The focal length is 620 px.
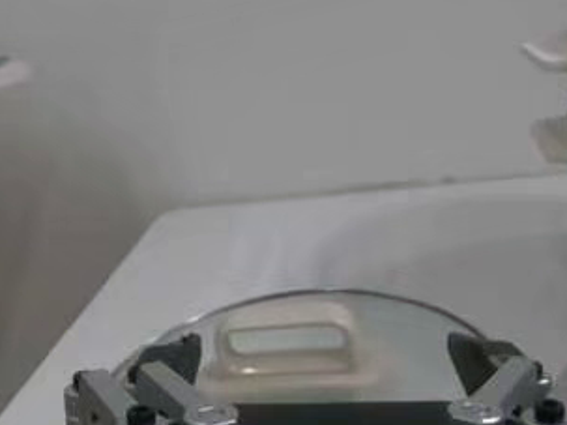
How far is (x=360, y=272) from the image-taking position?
0.559 meters

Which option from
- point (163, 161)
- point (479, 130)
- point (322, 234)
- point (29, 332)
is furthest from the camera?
point (29, 332)

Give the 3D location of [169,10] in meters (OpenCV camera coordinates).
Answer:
(-0.132, -0.233, 0.707)

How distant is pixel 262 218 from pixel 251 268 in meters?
0.128

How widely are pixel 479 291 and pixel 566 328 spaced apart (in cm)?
7.8

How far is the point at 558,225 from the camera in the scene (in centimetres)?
58.9

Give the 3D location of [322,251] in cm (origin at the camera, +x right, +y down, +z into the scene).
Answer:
(3.9, 3.8, 60.8)

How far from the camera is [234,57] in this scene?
0.718 metres

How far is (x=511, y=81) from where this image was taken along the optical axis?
0.691 m

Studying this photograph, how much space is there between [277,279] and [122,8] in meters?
0.379

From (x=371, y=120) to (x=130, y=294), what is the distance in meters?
0.343

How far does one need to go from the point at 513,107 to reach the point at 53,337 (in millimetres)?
691

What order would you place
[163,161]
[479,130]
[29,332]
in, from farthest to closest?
[29,332] > [163,161] > [479,130]

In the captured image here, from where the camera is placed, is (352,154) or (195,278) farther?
(352,154)

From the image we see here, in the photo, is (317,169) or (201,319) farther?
(317,169)

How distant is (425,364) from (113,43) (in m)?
0.527

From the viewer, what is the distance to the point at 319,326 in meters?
0.366

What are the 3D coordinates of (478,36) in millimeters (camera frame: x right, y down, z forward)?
(218, -196, 678)

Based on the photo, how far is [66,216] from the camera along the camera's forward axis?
815 millimetres

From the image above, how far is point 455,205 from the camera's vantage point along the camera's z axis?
66.9 centimetres

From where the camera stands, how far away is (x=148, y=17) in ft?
2.339

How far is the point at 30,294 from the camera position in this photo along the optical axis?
86.4 centimetres

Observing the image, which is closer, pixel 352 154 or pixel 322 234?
pixel 322 234
